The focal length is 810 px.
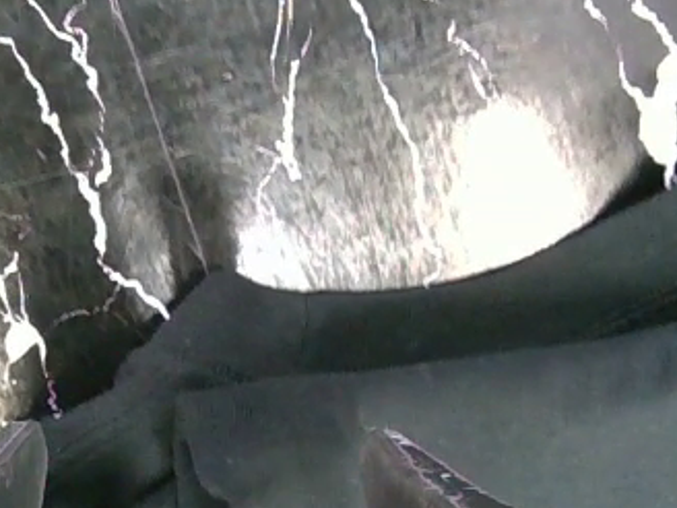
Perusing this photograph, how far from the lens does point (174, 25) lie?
190mm

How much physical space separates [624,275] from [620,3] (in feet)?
0.225

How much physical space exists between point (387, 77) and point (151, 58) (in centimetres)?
5.8

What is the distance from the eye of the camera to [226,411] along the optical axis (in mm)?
175

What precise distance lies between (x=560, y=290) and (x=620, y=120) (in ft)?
0.153

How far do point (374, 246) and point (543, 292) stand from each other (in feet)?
0.151

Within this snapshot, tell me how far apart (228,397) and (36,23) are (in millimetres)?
95

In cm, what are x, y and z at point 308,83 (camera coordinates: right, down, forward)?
(-0.8, -4.1, 20.1)

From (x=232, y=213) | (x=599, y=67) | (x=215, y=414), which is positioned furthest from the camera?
(x=599, y=67)

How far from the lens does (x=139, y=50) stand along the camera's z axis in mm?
189

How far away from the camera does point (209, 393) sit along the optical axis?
17.7 centimetres

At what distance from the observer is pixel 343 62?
0.666 ft

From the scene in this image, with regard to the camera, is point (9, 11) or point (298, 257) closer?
point (9, 11)

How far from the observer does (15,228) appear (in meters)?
0.184

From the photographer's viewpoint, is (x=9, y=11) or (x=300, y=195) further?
(x=300, y=195)

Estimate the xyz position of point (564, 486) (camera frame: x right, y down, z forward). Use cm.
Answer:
(5.2, 5.4, 19.1)

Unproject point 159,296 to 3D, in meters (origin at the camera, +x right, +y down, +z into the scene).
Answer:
(-0.044, 0.010, 0.196)

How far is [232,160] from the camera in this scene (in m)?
0.198

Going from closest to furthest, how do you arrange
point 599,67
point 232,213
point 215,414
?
point 215,414, point 232,213, point 599,67

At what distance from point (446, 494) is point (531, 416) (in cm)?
8.1

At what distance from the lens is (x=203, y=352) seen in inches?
7.29

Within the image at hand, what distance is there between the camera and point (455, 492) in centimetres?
10.9
